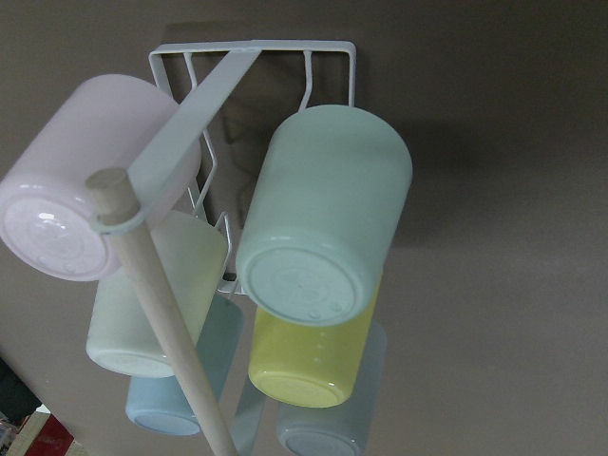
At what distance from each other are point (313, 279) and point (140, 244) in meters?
0.07

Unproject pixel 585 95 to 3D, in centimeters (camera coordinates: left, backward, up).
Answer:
(-16.6, -26.0, 8.0)

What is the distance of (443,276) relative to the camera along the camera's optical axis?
14.80 inches

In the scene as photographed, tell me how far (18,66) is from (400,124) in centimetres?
27.5

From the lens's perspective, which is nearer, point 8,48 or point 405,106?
point 405,106

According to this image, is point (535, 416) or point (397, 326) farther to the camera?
point (535, 416)

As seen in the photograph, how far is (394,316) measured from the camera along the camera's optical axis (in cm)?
42.1

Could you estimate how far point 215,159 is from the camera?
32.6 centimetres

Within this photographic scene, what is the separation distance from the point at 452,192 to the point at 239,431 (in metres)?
0.23

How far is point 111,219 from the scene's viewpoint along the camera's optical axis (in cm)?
14.7

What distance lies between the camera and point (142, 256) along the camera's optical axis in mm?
161

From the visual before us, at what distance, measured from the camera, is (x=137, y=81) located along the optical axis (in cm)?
22.0

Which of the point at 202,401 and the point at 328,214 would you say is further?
the point at 202,401

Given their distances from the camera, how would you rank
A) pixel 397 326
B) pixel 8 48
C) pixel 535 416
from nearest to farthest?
1. pixel 8 48
2. pixel 397 326
3. pixel 535 416

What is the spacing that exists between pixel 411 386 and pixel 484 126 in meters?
0.32

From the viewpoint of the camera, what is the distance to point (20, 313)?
1.784ft

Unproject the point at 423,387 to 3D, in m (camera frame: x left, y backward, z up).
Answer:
(-0.132, -0.489, -0.173)

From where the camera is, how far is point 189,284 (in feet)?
0.82

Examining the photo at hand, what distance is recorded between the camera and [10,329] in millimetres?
573

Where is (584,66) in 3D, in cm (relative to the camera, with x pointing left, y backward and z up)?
(-16.0, -25.0, 9.3)

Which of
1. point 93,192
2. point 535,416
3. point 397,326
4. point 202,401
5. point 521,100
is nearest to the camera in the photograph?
point 93,192

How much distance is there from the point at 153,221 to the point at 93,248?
0.03m

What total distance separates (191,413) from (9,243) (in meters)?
0.15
